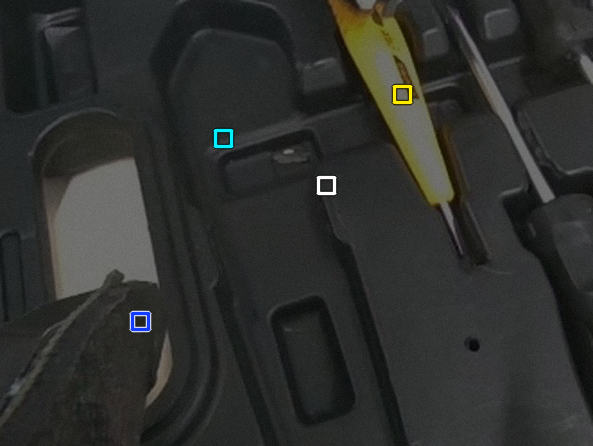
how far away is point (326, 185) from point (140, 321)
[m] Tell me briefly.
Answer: The Euclidean distance from point (140, 321) to point (326, 185) measures 0.089 m.
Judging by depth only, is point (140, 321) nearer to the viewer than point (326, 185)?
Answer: Yes
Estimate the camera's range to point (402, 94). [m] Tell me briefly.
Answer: The z-distance from the camera to point (402, 94) is 0.186 m.
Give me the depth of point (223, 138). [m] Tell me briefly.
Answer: The range from the camera to point (223, 138) is 0.204 m.
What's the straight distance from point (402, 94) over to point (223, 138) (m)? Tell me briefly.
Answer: The distance of point (402, 94) from point (223, 138) is about 0.053 m.
